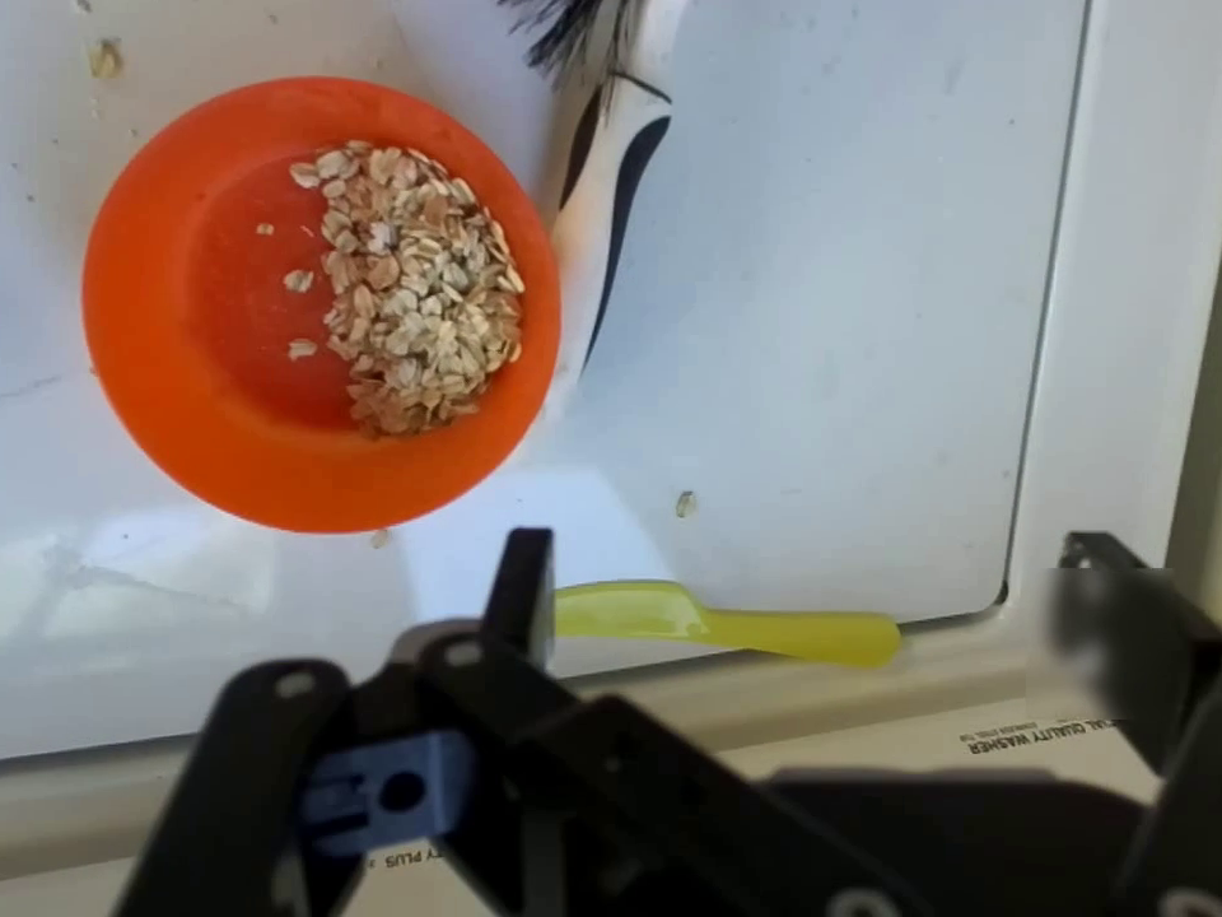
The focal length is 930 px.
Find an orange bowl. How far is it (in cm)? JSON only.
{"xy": [236, 412], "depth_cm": 28.2}
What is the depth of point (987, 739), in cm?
37.9
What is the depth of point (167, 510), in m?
0.296
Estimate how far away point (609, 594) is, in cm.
35.2
